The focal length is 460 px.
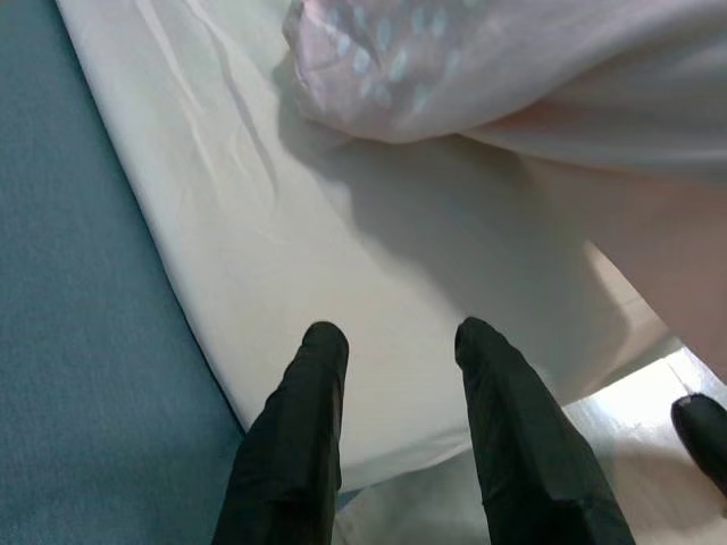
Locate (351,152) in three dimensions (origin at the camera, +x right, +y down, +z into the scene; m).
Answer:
(-0.011, -0.087, 0.339)

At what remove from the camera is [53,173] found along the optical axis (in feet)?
0.957

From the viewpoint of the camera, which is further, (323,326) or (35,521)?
(35,521)

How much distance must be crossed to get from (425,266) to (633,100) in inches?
5.98

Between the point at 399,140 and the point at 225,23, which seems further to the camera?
the point at 225,23

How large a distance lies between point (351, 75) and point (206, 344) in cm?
20.7

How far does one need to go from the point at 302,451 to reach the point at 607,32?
21.3 centimetres

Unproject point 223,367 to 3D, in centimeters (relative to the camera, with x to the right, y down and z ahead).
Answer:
(-10.0, 6.6, 32.2)

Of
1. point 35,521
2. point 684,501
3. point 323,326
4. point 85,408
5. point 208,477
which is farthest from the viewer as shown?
point 684,501

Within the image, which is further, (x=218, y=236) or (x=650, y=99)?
(x=218, y=236)

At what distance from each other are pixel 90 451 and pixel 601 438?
0.653 meters

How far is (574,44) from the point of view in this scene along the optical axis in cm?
20.1

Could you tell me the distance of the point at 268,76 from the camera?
375mm

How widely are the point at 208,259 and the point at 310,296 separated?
86 millimetres

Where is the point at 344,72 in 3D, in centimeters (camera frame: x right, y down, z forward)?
(-1.4, -12.7, 29.4)

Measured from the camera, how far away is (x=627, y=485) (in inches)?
24.81

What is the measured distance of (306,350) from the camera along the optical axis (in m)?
0.094

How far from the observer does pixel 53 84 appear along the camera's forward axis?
1.177ft

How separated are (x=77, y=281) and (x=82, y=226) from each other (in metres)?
0.048

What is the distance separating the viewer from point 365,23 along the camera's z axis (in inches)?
10.38

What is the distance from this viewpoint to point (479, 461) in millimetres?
82

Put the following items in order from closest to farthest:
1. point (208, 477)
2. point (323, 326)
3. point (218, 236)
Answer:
1. point (323, 326)
2. point (208, 477)
3. point (218, 236)

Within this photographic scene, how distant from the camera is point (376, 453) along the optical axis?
0.983 ft
